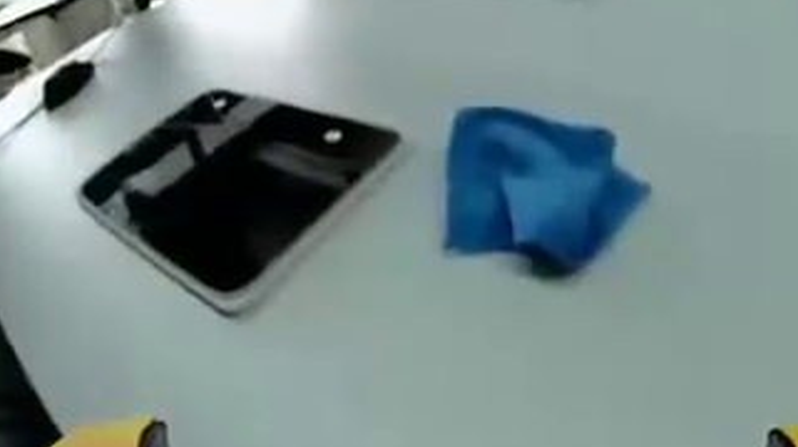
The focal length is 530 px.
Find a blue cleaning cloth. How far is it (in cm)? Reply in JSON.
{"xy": [538, 187], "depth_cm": 26.0}
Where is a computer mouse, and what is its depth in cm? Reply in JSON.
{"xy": [73, 75], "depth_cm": 53.6}
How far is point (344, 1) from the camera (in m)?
0.60
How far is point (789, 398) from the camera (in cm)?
17.0
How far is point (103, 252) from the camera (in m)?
0.29
